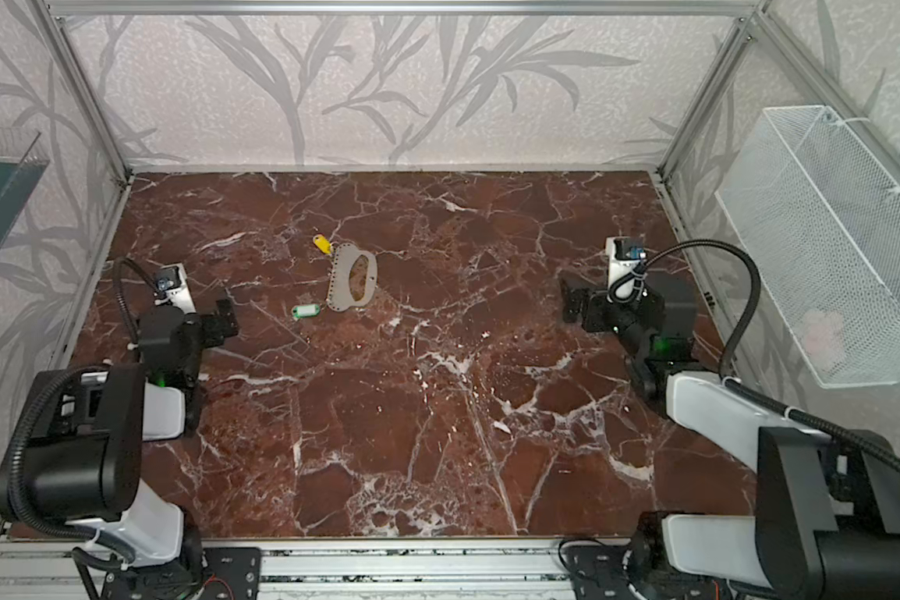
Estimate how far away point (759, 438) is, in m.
0.48
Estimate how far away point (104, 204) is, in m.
1.22
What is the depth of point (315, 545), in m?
0.79
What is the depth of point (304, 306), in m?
1.03
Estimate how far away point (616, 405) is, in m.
0.91
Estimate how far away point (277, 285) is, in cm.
105.4
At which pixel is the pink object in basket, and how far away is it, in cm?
(820, 332), 74.7 cm
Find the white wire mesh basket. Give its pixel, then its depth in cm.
(855, 303), 78.4 cm
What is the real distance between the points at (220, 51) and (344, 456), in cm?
73.3
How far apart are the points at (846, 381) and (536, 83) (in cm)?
67.9
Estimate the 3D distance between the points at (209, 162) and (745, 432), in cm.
106.9
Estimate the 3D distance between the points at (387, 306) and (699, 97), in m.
0.74
